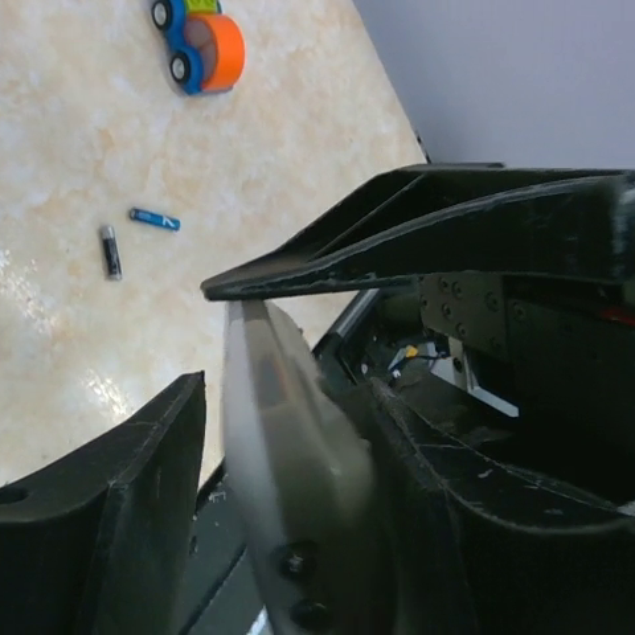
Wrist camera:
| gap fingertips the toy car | 43.4cm |
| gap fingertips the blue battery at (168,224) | 36.4cm |
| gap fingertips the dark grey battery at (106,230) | 34.2cm |
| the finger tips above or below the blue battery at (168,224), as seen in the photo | below |
